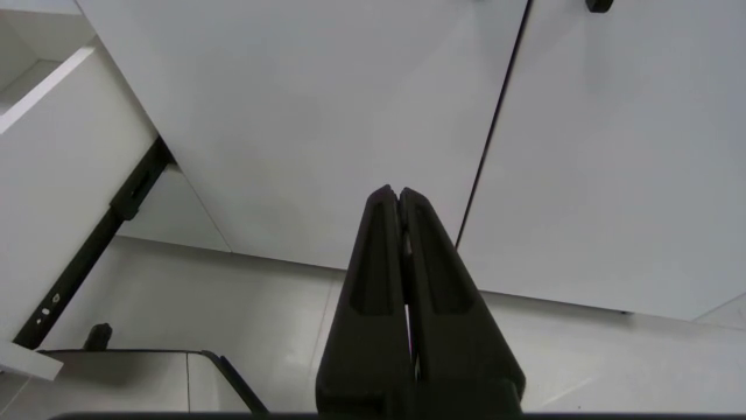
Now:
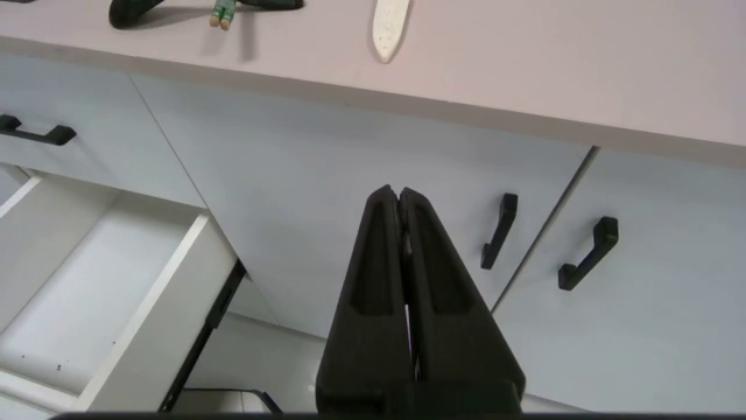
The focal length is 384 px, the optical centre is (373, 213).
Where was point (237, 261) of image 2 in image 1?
[157, 140]
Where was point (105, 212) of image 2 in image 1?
out of view
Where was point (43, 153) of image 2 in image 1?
out of view
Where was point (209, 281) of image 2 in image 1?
[110, 148]
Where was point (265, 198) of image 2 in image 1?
out of view
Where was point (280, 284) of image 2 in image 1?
[218, 168]
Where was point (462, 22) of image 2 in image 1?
out of view
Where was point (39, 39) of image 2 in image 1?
out of view
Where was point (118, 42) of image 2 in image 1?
out of view
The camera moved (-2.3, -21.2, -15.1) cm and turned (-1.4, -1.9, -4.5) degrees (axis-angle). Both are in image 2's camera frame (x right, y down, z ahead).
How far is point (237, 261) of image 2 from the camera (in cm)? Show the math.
Same point in image 1: (157, 140)
Lens distortion: small
Corrected for the turn = (157, 140) rotated by (1.4, 1.9, 4.5) degrees = (179, 116)
Disparity in y = 116 − 261 = -145 px
Pixels from centre = 116 − 213 = -97 px
Depth = (focal length × move down − pixels from centre × move ahead) ÷ disparity = (384 × (-21.2) − (-97) × (-15.1)) ÷ (-145) = (-8140.8 − 1464.7) ÷ (-145) = -9605.5 ÷ (-145) = 66.2 cm
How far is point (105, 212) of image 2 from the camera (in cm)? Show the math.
Same point in image 1: out of view, so can't triangulate
Depth ≈ 72.6 cm
